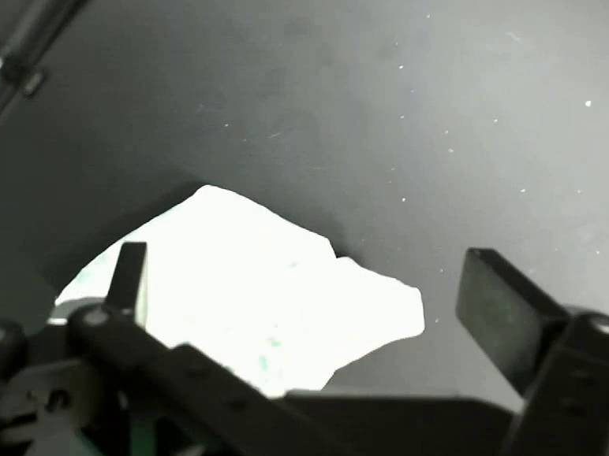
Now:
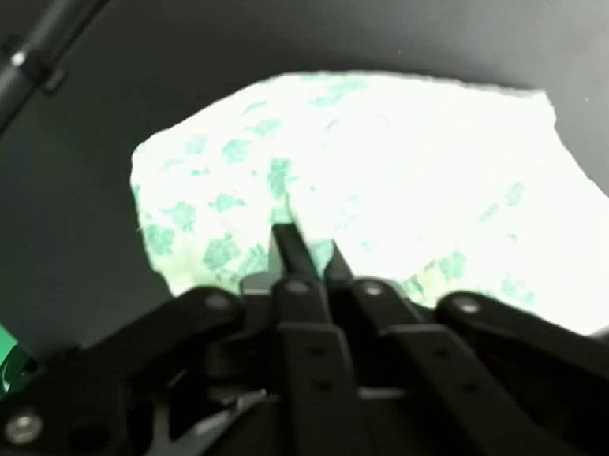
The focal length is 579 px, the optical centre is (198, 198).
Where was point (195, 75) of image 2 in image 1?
[96, 234]
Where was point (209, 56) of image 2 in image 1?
[105, 221]
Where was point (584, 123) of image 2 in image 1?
[367, 256]
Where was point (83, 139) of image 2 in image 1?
[14, 281]
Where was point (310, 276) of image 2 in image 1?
on the gripper
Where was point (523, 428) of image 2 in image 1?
on the gripper
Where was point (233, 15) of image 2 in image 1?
[120, 194]
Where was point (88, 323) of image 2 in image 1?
hidden
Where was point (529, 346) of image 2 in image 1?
on the gripper
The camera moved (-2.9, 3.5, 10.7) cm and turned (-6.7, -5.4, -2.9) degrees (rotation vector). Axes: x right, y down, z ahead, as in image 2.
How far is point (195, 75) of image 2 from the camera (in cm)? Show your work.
Match in image 1: (96, 234)
Lens distortion: small
Without the rotation = (96, 234) rotated by (6.7, 5.4, 2.9) degrees = (152, 162)
Disparity in y = 162 − 75 = 87 px
Pixels from centre = 162 − 198 = -36 px
Depth = (focal length × move down − pixels from centre × move ahead) / disparity = (579 × 3.5 − (-36) × 10.7) / 87 = (2026.5 − (-385.2)) / 87 = 2411.7 / 87 = 27.7 cm
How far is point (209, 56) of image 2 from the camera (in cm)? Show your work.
Match in image 1: (105, 221)
Lens distortion: small
Without the rotation = (105, 221) rotated by (6.7, 5.4, 2.9) degrees = (161, 150)
Disparity in y = 150 − 56 = 94 px
Pixels from centre = 150 − 198 = -48 px
Depth = (focal length × move down − pixels from centre × move ahead) / disparity = (579 × 3.5 − (-48) × 10.7) / 94 = (2026.5 − (-513.6)) / 94 = 2540.1 / 94 = 27.0 cm
